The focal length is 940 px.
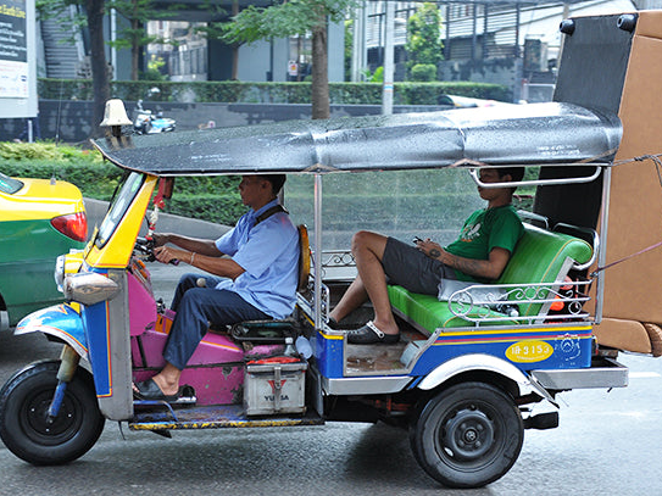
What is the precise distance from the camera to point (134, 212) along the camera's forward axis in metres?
4.86

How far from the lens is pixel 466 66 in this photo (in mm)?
37667

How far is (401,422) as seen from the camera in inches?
210

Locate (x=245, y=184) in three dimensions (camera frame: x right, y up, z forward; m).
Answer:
(-0.50, 0.37, 5.49)

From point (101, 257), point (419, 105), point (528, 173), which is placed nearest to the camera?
point (101, 257)

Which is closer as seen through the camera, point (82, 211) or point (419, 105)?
point (82, 211)

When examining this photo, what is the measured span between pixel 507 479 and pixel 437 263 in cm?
129

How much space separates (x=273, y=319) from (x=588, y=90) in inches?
93.1

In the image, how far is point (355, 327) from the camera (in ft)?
19.7

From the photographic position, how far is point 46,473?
510cm

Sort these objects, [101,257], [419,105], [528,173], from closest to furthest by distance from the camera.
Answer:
[101,257] → [528,173] → [419,105]

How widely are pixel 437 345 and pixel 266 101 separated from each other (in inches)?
998

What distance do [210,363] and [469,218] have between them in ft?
6.43

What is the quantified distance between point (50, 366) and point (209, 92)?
2495cm

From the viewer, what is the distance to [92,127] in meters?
26.0

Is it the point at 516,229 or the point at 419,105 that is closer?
the point at 516,229

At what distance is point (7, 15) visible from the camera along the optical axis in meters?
13.7

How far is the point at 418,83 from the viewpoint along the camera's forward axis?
32331 millimetres

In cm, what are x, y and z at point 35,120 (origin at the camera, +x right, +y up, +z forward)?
(-844, 366, 2712)

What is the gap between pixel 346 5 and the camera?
13.0m

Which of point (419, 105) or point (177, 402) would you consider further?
point (419, 105)

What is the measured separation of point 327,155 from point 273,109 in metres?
25.1

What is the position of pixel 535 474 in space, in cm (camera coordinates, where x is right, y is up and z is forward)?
(116, -129, 534)
